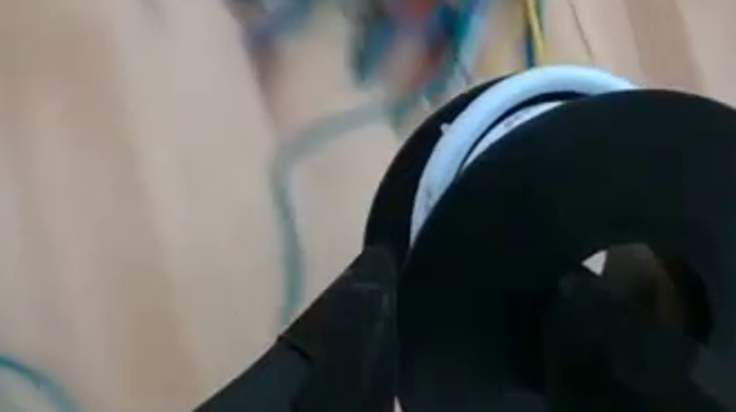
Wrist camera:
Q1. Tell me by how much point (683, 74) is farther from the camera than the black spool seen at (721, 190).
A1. 7.3 inches

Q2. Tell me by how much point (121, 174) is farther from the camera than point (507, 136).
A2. 5.9 inches

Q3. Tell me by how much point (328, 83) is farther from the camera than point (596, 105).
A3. 6.5 inches

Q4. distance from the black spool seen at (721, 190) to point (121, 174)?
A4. 7.7 inches

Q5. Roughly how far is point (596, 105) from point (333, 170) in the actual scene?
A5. 6.6 inches

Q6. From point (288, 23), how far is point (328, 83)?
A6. 1.0 inches

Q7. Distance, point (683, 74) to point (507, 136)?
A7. 8.8 inches

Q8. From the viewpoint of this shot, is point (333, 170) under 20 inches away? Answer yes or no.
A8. Yes

